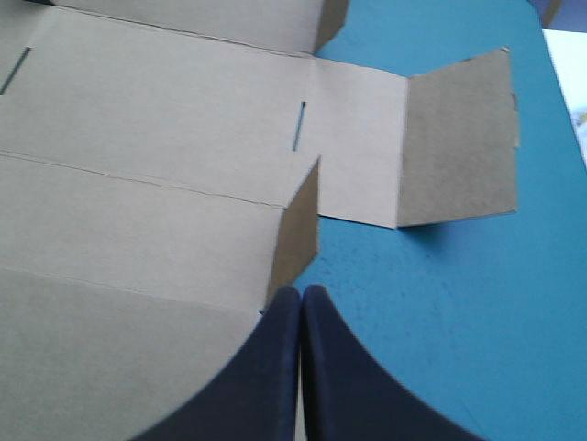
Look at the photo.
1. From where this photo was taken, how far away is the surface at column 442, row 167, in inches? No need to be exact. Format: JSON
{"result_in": 16}
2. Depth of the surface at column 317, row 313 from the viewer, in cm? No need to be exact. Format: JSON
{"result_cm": 10}
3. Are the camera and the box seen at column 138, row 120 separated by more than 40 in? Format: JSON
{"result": false}
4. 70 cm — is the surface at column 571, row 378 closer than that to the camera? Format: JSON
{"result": true}
